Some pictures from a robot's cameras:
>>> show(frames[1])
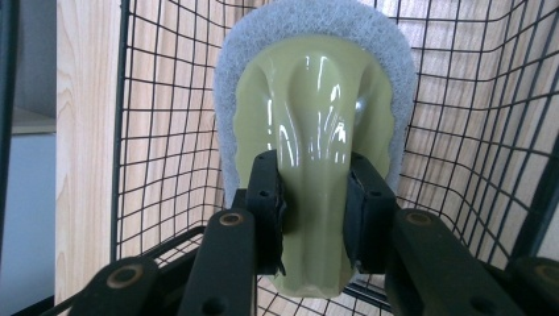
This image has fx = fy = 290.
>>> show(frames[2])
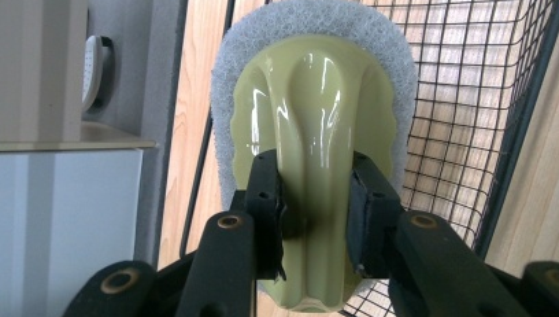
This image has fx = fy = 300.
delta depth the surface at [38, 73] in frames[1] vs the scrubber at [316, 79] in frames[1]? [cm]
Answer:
120.1
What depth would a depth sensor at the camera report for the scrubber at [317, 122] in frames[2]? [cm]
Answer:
8.5
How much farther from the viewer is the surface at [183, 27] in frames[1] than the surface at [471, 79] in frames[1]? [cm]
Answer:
6.3
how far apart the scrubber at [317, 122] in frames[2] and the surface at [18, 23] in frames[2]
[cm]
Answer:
128.2
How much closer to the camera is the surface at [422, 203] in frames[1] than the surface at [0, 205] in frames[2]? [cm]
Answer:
84.5
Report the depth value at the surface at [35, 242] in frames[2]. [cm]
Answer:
110.3
